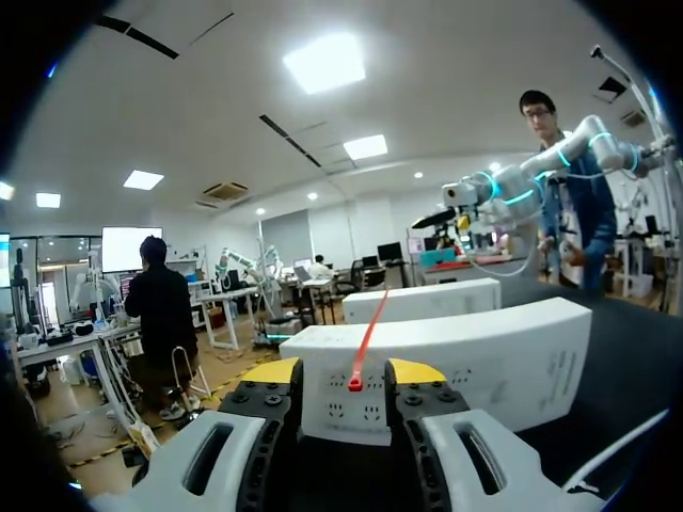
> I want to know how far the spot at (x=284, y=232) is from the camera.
~5.61 m
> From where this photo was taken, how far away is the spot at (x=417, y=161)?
~3.62 m
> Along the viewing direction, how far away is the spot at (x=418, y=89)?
~1.80 m
